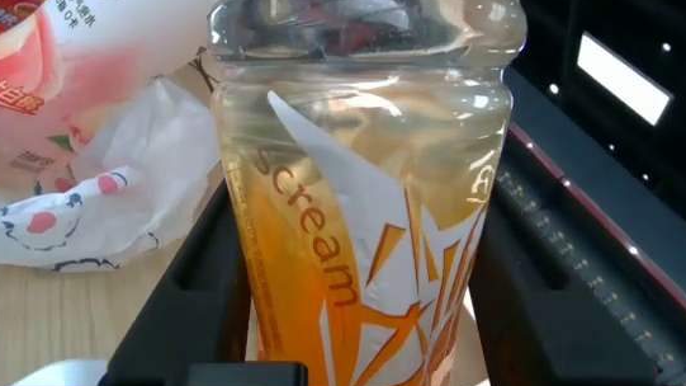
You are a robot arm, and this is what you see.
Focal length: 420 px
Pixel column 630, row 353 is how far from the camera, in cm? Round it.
That's 7 centimetres.

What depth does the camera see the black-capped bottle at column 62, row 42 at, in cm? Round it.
Depth: 18 centimetres.

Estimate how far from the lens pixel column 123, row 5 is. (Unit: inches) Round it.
Its depth is about 7 inches.

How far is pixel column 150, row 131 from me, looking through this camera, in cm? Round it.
25 centimetres, roughly.

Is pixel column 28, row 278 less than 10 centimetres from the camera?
No

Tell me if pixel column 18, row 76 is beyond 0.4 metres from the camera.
No

